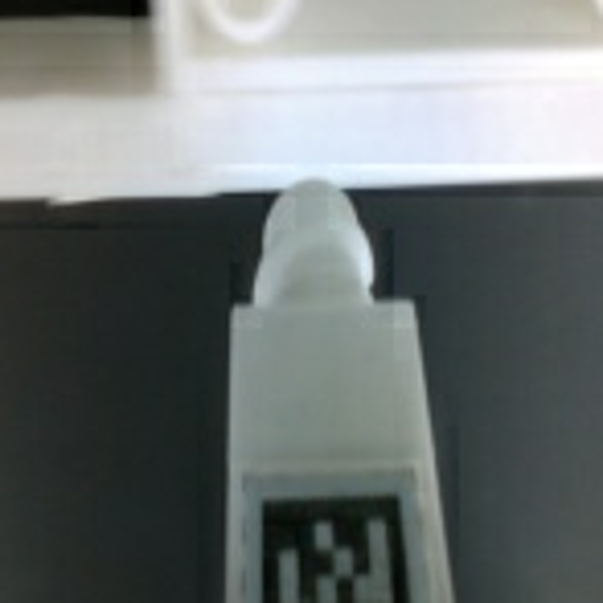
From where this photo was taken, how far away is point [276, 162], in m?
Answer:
0.204
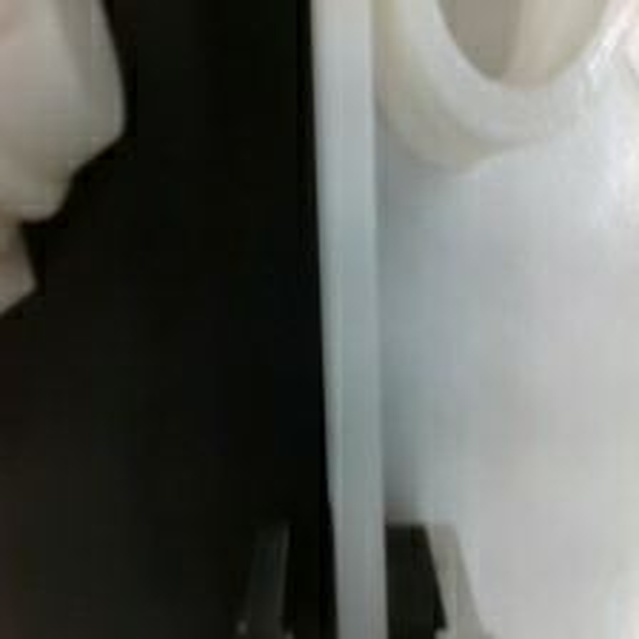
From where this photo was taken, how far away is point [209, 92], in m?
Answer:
0.088
